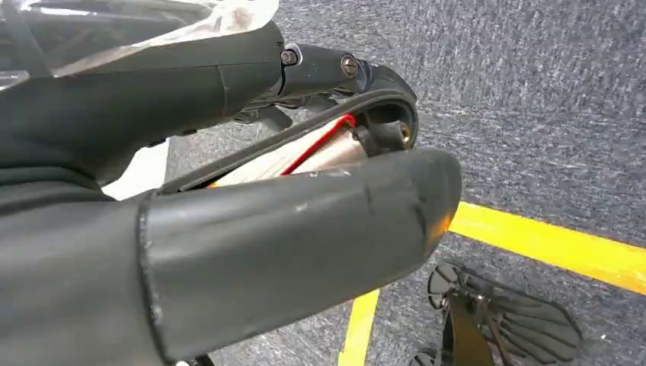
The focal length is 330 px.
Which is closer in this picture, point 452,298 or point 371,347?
point 452,298

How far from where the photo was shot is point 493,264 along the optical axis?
53.5cm

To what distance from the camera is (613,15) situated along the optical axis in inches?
17.47

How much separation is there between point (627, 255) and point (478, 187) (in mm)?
205

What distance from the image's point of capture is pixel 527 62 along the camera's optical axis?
1.667 ft

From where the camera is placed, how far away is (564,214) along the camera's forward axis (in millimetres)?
472

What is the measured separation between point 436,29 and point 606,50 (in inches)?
10.26

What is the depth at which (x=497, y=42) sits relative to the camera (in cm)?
53.7

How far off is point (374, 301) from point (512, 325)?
269 mm

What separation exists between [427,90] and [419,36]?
0.11 m

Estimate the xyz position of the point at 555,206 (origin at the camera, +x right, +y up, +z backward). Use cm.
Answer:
(34.2, -3.1, -47.9)

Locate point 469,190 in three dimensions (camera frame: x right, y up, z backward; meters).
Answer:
(0.253, -0.009, -0.566)

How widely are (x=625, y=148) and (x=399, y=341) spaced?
0.49 m

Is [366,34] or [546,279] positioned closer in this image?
[546,279]

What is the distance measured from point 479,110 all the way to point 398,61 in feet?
0.65

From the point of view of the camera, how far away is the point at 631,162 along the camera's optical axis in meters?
0.43

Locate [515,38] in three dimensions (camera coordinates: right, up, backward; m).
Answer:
(0.307, 0.233, -0.520)

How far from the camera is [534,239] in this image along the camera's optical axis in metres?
0.50

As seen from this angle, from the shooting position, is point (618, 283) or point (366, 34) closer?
point (618, 283)

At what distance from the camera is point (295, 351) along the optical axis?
85.8 centimetres

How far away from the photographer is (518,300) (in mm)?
500
